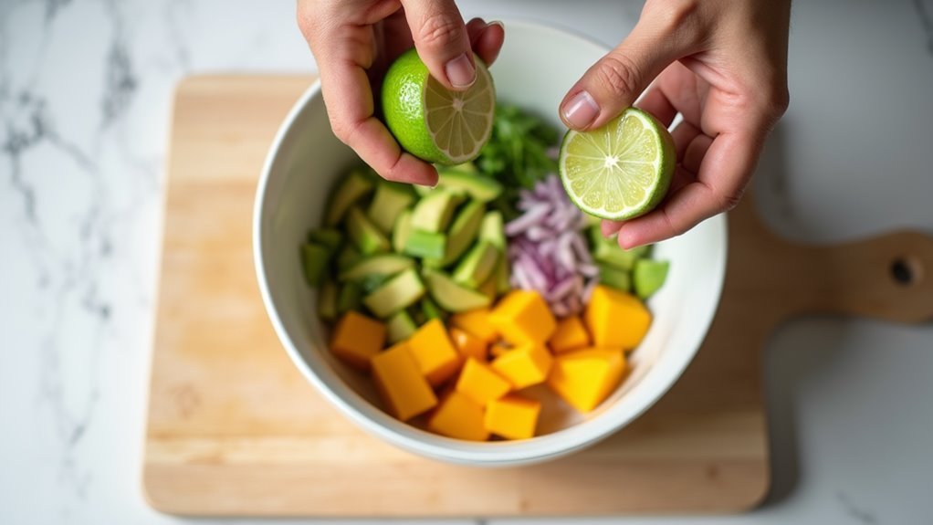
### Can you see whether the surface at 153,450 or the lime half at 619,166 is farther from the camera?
surface at 153,450

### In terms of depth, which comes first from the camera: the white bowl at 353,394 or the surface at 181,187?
white bowl at 353,394

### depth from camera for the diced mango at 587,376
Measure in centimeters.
53.8

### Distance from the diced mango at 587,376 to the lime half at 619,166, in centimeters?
11.1

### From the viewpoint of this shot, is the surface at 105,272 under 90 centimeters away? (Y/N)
Y

